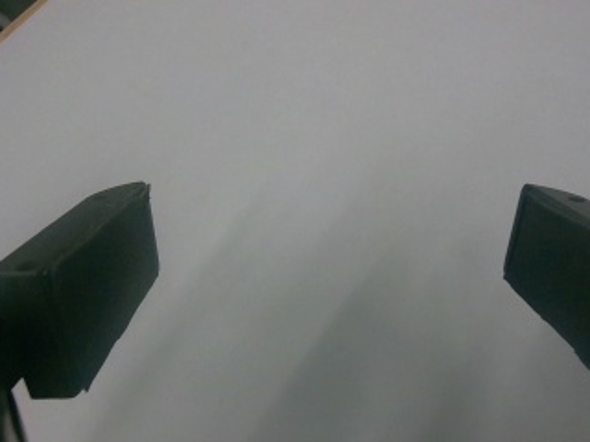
What is the depth value of point <548, 94> (centimeters)?
18.0cm

Determine the distance from point <572, 395> to point <310, 93>. Report lengths in centimeters.
17.1cm

From where this photo was taken, how far away is point <253, 102> (centimeters)?
21.4cm

Depth of point <85, 89> from the viewer (centimeters)?
25.0cm

Where along the depth axis is point <310, 93>, counting from the camera (centimeters)?
20.7cm

Based on this photo, what's the distance between point <548, 94> and point <142, 400> (centimeters)?
22.5cm

i need the depth for point <115, 74>
Report lengths in centimeters.
24.9cm

Of the two, point <142, 400> and point <572, 395>, which one is farther back?
Point <142, 400>

